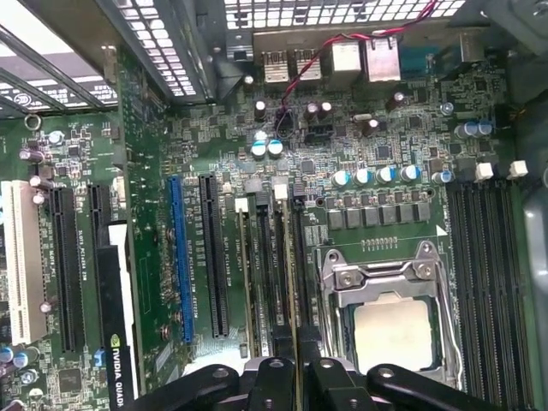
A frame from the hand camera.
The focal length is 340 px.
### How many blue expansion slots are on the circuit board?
Just one.

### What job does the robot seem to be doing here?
It seems to be inserting or removing a memory stick on a computer motherboard.

### Looking at this photo, what's the depth of the CPU socket near column 392, row 329? Roughly is fine. Write numbers in words.
nineteen centimetres

### Which has more distance from the camera: the point at column 522, row 57 or the point at column 139, row 294?
the point at column 522, row 57

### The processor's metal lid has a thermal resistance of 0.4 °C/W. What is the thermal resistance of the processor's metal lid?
0.4 °C/W

### what depth is the point at column 75, row 272 at
Roughly is fine. Write numbers in words.
nineteen centimetres

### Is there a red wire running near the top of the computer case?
Yes, a red wire runs across the top of the case and down toward the board.

